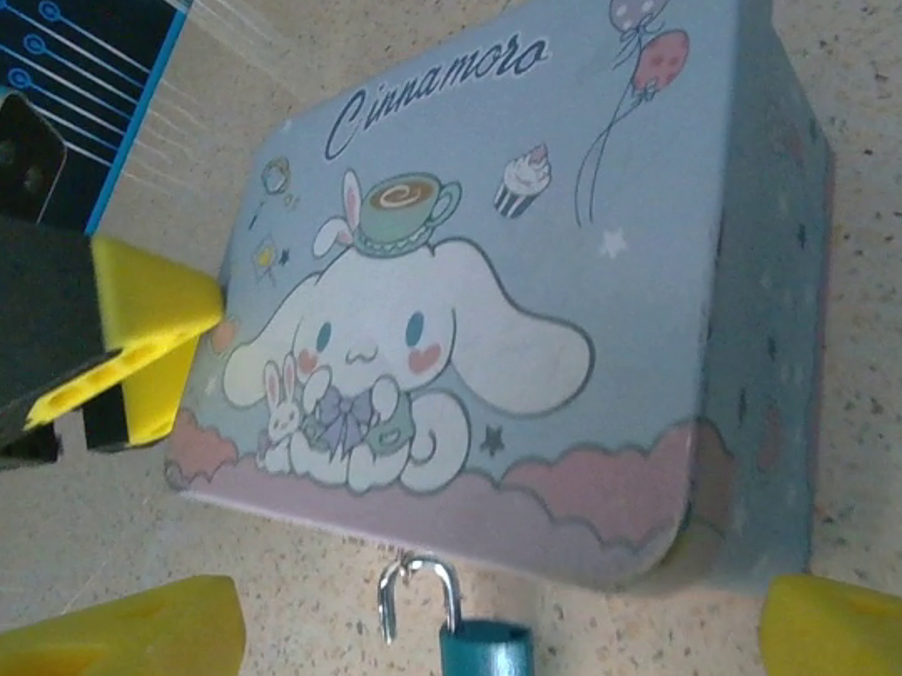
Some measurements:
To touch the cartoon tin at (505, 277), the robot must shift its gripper 0.1 cm right, 3.0 cm up and 5.6 cm forward.
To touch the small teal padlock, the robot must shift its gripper 0.3 cm left, 7.2 cm down and 4.8 cm forward.
